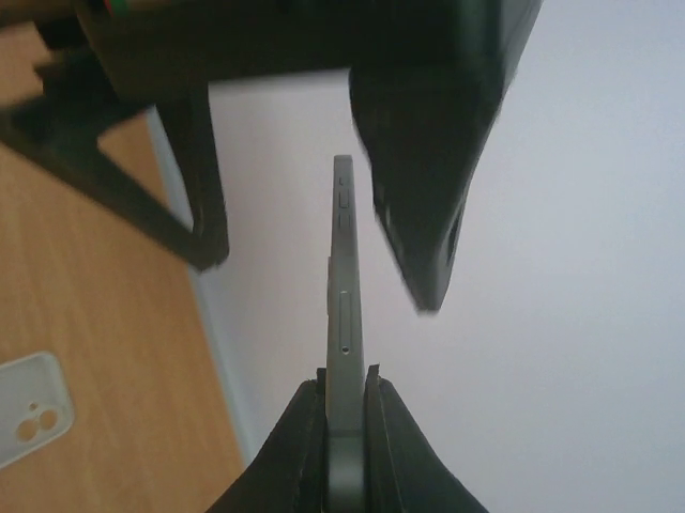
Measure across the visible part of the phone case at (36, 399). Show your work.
Real size ≈ 8.0 cm
Edges: (36, 353), (36, 449)
Size in the image = 449 - 353 = 96 px
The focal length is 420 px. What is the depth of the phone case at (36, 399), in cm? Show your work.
Depth = focal length * real size / size in the image = 420 * 8.0 / 96 = 35.0 cm
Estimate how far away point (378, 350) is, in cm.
51.3
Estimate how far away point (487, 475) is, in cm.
48.7
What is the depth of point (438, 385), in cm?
49.3
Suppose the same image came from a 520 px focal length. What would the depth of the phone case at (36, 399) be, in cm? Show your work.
Depth = focal length * real size / size in the image = 520 * 8.0 / 96 = 43.3 cm
